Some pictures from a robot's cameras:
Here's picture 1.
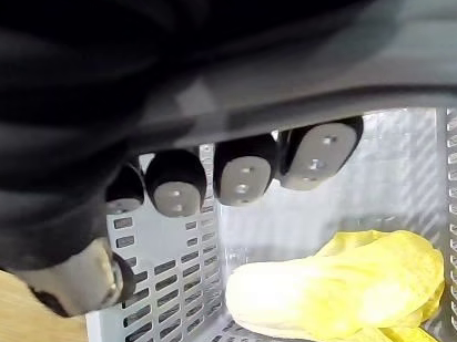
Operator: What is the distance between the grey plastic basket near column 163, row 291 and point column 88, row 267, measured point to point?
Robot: 22 centimetres
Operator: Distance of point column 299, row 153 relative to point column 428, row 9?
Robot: 4 centimetres
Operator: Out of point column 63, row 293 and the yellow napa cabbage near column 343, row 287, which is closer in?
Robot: Point column 63, row 293
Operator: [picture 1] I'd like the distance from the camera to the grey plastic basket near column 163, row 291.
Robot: 28 centimetres
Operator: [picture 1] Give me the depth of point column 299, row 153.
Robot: 10 centimetres
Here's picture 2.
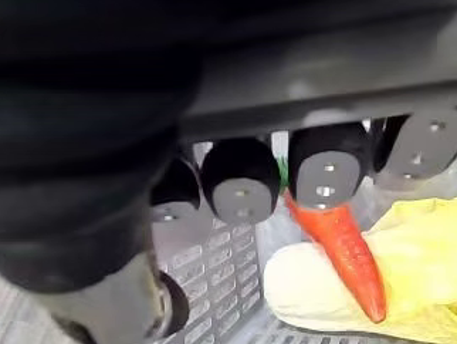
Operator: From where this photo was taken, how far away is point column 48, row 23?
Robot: 5 centimetres
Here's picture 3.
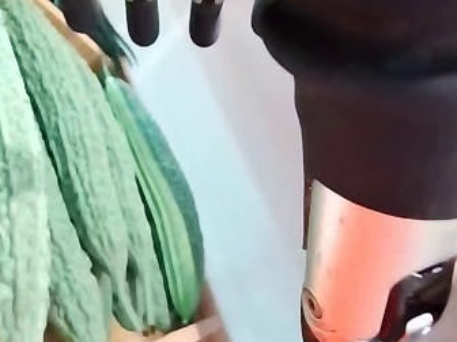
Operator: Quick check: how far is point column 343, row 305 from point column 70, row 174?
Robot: 27 centimetres
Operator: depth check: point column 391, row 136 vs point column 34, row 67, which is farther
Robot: Point column 34, row 67
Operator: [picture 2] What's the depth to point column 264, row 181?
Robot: 10 centimetres
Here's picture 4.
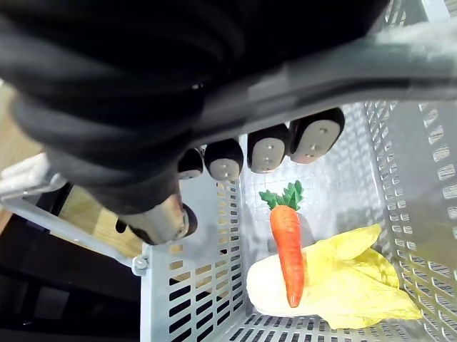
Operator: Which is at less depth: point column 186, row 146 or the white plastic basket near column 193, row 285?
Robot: Point column 186, row 146
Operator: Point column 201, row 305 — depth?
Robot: 24 centimetres
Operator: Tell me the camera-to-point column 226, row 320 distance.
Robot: 28 centimetres
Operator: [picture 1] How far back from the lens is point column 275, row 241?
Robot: 36 centimetres
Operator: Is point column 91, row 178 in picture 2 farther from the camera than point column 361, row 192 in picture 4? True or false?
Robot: False
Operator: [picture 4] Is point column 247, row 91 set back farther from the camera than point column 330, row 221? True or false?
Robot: False
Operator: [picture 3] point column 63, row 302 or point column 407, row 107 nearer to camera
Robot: Point column 407, row 107
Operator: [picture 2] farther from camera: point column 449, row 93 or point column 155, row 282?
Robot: Point column 155, row 282
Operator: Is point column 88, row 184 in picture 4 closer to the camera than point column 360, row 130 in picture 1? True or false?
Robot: True
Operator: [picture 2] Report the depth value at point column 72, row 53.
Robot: 5 centimetres
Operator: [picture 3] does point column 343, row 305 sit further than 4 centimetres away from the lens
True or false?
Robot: True
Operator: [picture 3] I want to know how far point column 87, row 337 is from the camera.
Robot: 30 centimetres
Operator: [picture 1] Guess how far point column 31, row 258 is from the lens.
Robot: 7 centimetres
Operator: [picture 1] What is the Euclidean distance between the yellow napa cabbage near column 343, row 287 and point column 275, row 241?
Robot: 9 centimetres
